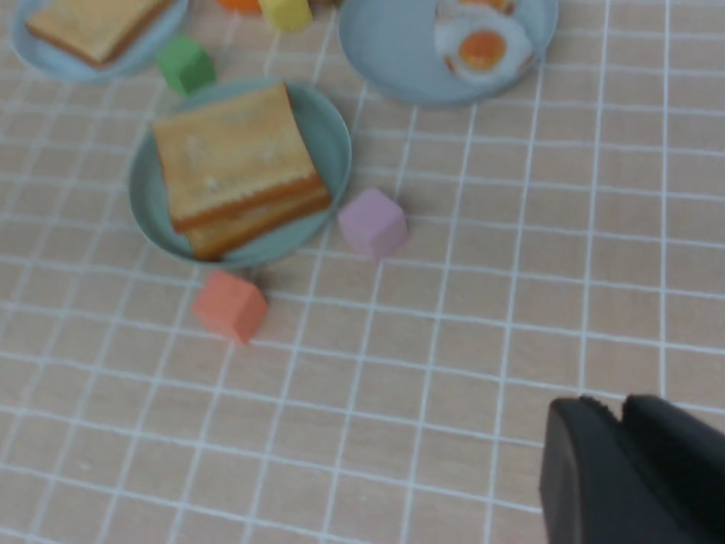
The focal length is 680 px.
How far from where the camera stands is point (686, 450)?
3.67 inches

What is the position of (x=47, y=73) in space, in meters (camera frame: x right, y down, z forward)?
(-0.300, -0.189, 0.648)

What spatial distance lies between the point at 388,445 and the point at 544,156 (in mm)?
254

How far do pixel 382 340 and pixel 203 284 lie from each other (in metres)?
0.15

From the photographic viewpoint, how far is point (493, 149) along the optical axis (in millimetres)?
548

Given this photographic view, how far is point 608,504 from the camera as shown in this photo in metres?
0.09

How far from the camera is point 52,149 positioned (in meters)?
0.62

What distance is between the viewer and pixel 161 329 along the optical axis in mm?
510

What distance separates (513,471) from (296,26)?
17.37 inches

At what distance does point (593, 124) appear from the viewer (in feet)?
1.79

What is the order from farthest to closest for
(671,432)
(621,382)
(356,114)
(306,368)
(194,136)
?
(356,114), (194,136), (306,368), (621,382), (671,432)

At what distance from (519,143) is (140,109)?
34.1cm

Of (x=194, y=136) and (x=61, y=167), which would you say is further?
(x=61, y=167)

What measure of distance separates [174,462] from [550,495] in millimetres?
400

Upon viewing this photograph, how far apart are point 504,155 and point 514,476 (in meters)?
0.25

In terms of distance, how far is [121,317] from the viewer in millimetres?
521

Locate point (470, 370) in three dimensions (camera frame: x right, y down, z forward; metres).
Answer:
(0.072, 0.066, 0.461)

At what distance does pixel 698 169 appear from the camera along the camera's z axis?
512 mm

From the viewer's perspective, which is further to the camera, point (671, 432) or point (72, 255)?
point (72, 255)

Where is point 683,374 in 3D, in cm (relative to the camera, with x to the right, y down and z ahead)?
(20.1, 6.4, 44.0)

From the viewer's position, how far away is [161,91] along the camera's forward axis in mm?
634

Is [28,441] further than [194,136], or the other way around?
[194,136]

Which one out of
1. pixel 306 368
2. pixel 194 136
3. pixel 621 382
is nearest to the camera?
pixel 621 382
